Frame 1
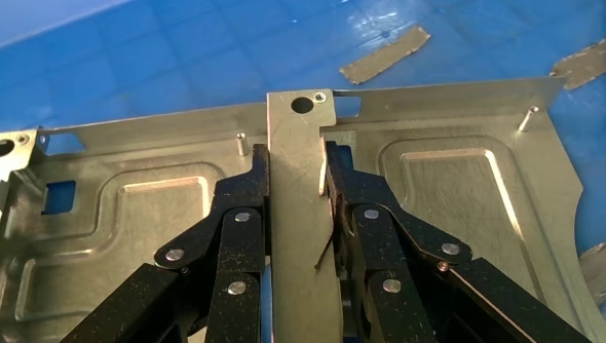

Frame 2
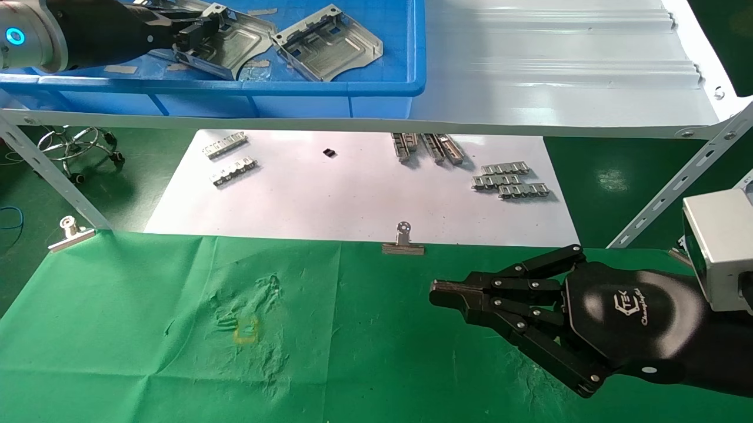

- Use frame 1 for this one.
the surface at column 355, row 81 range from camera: 0.26 meters
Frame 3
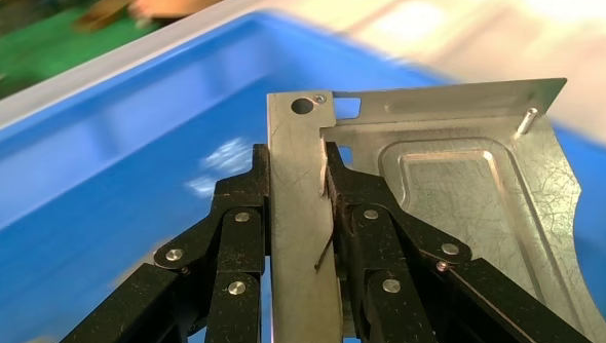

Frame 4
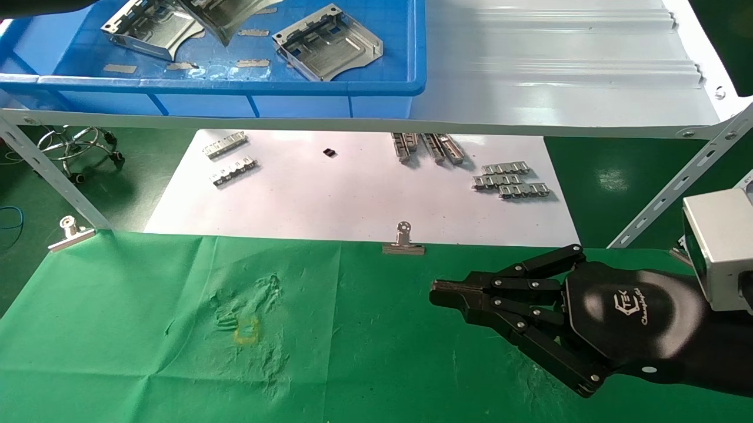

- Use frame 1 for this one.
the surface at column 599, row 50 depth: 0.27 meters
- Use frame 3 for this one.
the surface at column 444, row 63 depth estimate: 0.49 meters
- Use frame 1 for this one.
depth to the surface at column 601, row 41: 0.27 meters
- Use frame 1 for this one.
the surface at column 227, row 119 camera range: 0.22 meters
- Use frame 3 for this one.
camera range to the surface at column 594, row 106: 0.43 meters
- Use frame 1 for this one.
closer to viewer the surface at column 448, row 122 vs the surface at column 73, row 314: the surface at column 73, row 314
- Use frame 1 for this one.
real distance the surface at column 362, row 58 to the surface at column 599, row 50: 0.14 meters
